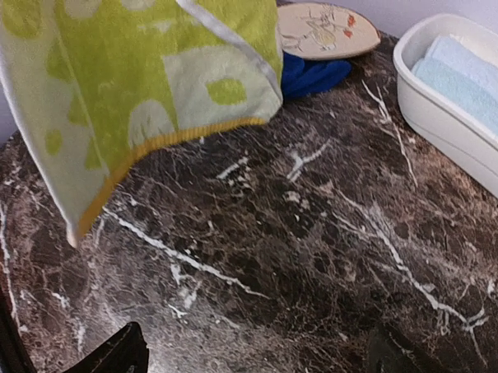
Operator: Horizontal alignment with the blue towel at x=436, y=74 requires moving which way, left or right?
Robot: right
Operator: Would the gripper still be short of the blue towel at x=436, y=74 after advancing 50 cm in the direction it points? True or false?
Robot: false
